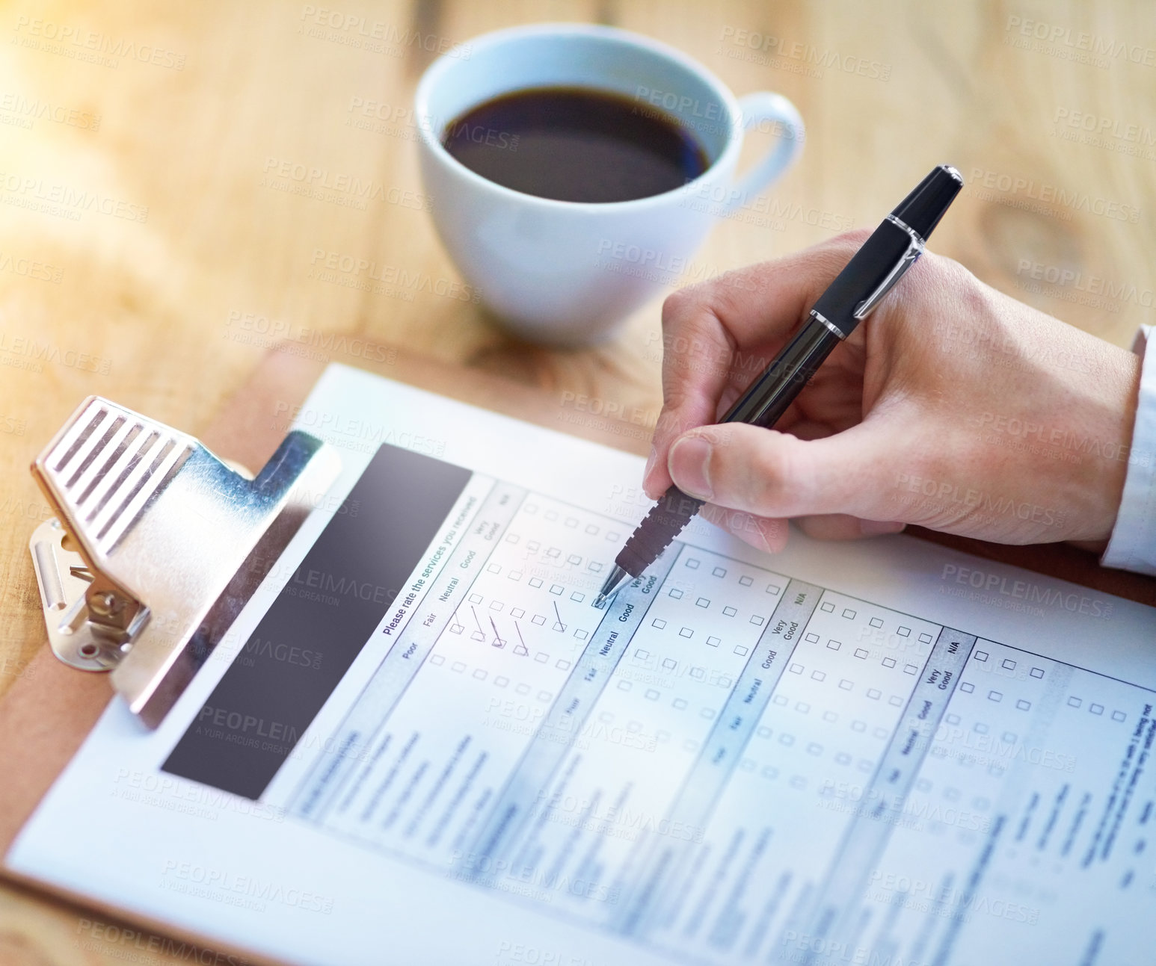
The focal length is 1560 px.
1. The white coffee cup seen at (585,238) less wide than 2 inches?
no
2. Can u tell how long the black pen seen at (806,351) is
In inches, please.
Somewhere around 5.4 inches.
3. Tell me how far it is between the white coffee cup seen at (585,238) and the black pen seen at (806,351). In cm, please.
It comes to 6.3 centimetres.
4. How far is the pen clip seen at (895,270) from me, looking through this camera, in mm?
That's 380 millimetres.
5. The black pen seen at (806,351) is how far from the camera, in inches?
The camera is 14.9 inches from the black pen seen at (806,351).
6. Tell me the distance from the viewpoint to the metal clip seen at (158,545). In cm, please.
That's 36.4 centimetres.
